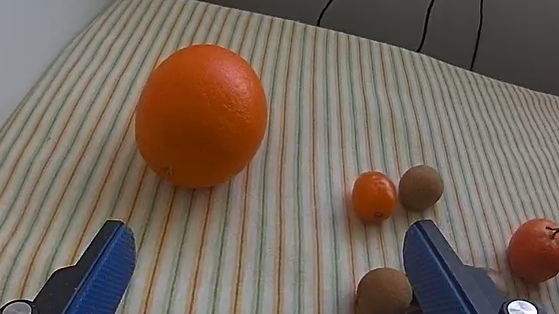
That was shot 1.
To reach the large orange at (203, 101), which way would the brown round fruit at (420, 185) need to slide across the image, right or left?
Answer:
Left.
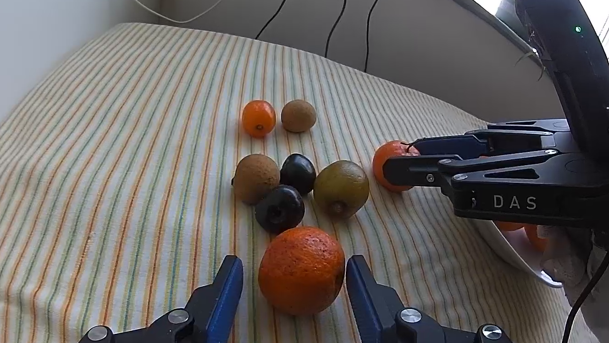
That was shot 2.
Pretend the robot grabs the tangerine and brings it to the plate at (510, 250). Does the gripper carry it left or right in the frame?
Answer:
Right.
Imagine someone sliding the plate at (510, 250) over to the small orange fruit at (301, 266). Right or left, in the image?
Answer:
Left.
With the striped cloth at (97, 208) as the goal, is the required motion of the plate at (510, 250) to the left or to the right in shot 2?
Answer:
Left.
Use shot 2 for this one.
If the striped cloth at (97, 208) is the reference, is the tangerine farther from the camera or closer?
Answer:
Farther.
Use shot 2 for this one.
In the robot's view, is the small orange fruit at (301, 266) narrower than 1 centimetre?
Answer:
No.
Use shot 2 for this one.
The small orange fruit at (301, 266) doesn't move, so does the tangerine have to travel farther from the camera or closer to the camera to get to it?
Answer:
Closer.
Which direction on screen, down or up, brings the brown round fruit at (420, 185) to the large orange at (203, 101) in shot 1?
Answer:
Up.
